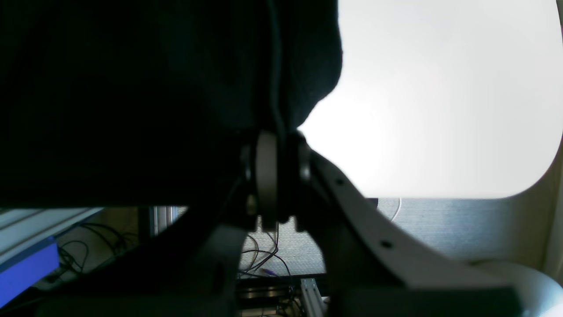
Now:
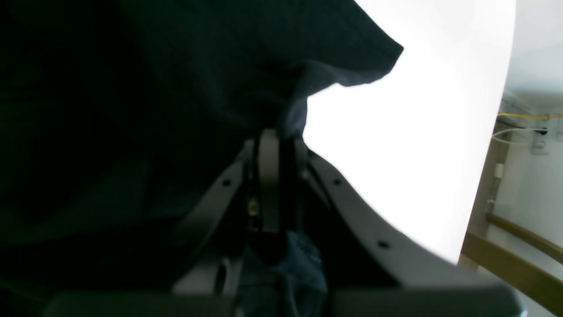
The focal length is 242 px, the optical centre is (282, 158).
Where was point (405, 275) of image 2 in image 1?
on the gripper
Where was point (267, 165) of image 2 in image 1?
moved
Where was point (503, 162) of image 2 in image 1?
out of view
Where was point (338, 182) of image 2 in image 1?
on the gripper
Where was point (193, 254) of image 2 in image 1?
on the gripper
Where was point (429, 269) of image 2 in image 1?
on the gripper
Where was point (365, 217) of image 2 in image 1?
on the gripper
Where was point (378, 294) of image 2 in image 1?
on the gripper
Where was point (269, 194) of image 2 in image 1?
moved
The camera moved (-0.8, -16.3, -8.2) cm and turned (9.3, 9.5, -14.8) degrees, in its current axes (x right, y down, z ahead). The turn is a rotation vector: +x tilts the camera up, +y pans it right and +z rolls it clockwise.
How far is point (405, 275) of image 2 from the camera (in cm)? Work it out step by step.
In image 1: it moves with the camera, so can't triangulate
Depth ≈ 4.8 cm
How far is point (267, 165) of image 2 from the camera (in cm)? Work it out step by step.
In image 1: it moved, so can't triangulate
Depth ≈ 10.0 cm
